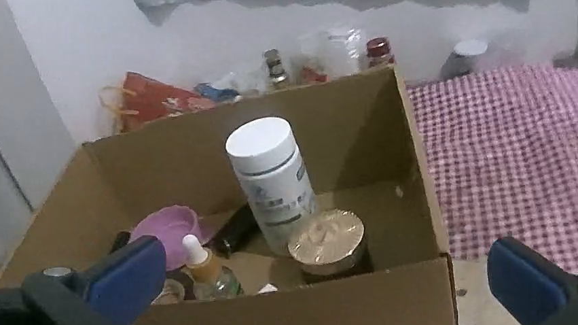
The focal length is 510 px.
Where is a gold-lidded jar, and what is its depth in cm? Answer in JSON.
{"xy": [327, 245], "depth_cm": 35.0}
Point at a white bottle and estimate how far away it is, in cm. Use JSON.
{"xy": [263, 152], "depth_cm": 34.9}
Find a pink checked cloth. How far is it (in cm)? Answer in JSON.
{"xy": [554, 158], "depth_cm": 41.1}
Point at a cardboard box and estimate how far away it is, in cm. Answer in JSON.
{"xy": [384, 324], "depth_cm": 24.6}
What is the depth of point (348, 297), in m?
0.234
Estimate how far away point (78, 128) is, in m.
1.090
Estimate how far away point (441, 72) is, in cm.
150.9
